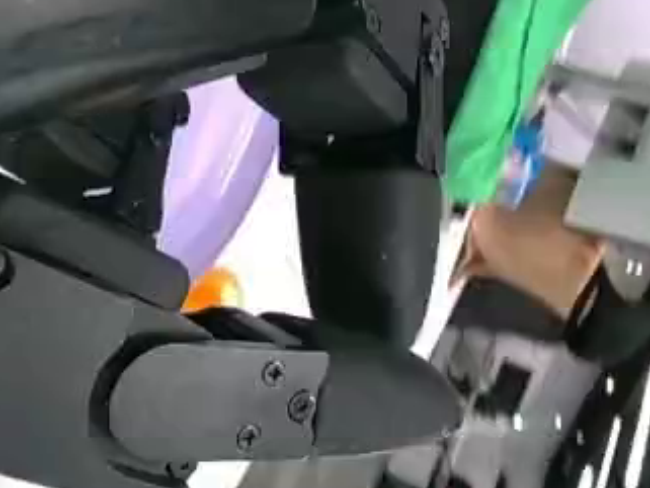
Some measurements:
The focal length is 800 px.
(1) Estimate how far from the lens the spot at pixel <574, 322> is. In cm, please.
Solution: 200.7 cm
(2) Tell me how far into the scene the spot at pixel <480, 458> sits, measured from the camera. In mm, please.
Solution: 5922 mm
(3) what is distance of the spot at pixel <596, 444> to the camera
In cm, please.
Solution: 561.3 cm
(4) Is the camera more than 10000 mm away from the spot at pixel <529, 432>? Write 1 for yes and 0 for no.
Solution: 0
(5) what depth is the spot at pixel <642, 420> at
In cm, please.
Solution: 537.9 cm
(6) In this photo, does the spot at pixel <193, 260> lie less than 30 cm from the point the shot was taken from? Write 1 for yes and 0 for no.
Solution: 0
